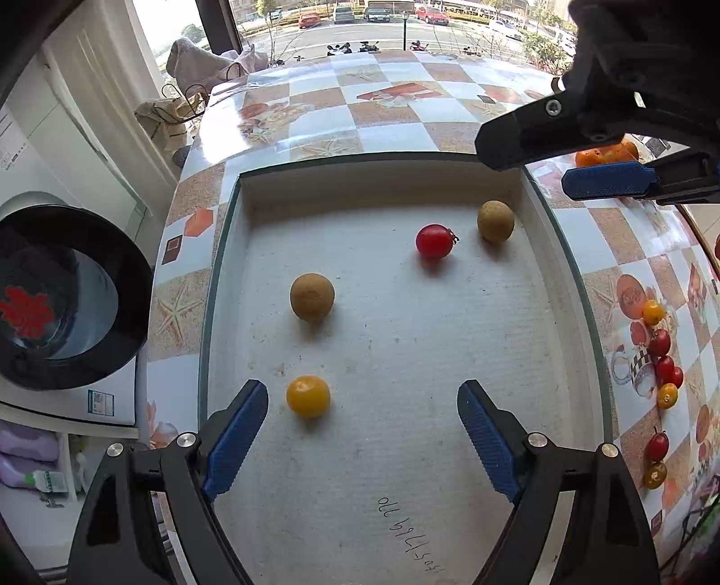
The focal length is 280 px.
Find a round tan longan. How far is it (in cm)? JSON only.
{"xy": [311, 291], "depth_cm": 14.0}
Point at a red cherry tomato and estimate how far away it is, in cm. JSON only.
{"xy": [436, 240], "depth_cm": 15.3}
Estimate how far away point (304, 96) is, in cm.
26.6
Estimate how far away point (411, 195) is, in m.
0.188
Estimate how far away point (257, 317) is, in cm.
16.1
